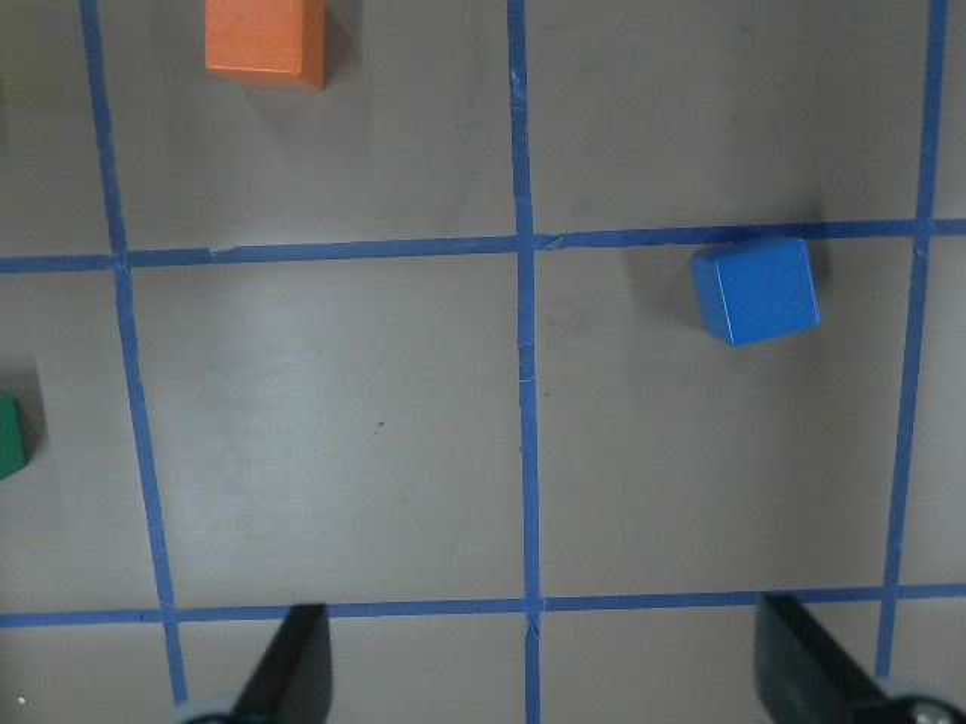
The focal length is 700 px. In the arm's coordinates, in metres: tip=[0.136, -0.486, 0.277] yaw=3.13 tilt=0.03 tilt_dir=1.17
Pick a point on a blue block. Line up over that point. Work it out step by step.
Blue block: at (756, 290)
Spot straight below the gripper: (511, 392)
Offset right in the picture ~ 0.130 m
Offset up in the picture ~ 0.063 m
Picture right, in the arm's axes = (cos(yaw), sin(yaw)) = (cos(3.13), sin(3.13)) = (-1.000, 0.012)
Picture up, in the arm's axes = (-sin(yaw), cos(yaw)) = (-0.012, -1.000)
Move = offset right * picture right + offset up * picture up = 0.130 * (-1.000, 0.012) + 0.063 * (-0.012, -1.000) = (-0.131, -0.061) m
New position = tip + move = (0.136, -0.486) + (-0.131, -0.061) = (0.005, -0.547) m
Distance to move = sqrt((-0.131)**2 + (-0.061)**2) = 0.145 m
Already lined up (within 0.02 m)? 0.145 >= 0.02, so no
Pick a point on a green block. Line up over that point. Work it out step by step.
Green block: at (11, 444)
Spot straight below the gripper: (511, 392)
Offset right in the picture ~ -0.313 m
Offset up in the picture ~ -0.024 m
Picture right, in the arm's axes = (cos(yaw), sin(yaw)) = (cos(3.13), sin(3.13)) = (-1.000, 0.012)
Picture up, in the arm's axes = (-sin(yaw), cos(yaw)) = (-0.012, -1.000)
Move = offset right * picture right + offset up * picture up = -0.313 * (-1.000, 0.012) + (-0.024) * (-0.012, -1.000) = (0.313, 0.020) m
New position = tip + move = (0.136, -0.486) + (0.313, 0.020) = (0.449, -0.466) m
Distance to move = sqrt(0.313**2 + 0.020**2) = 0.314 m
Already lined up (within 0.02 m)? 0.314 >= 0.02, so no
